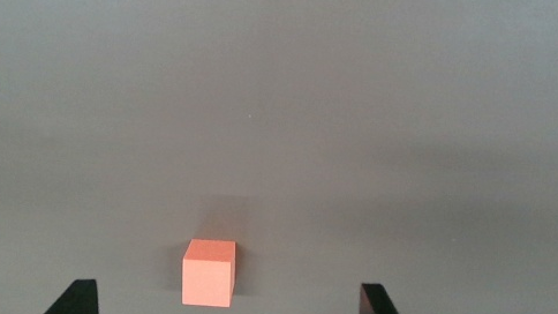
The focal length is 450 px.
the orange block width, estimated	2.6 inches
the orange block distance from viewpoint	22.1 inches
